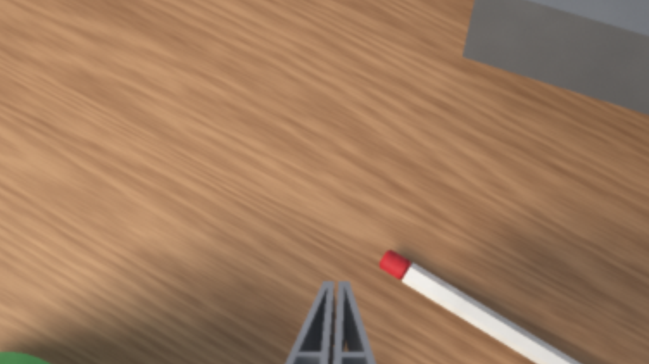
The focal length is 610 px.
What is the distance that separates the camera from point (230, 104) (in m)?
0.214

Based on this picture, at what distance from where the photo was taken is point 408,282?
0.625ft

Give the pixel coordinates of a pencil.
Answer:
(503, 330)

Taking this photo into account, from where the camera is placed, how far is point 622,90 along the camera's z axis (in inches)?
7.17

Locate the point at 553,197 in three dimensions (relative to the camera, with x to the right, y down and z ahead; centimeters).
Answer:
(7.4, 0.5, 19.3)

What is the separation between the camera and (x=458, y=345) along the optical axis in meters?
0.190

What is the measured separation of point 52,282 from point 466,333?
0.140m

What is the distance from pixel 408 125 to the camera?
0.667ft

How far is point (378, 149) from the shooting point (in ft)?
0.668

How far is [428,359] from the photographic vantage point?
7.51 inches

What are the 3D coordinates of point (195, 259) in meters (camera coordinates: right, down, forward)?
(-0.043, 0.026, 0.207)

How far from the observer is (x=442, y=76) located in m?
0.204
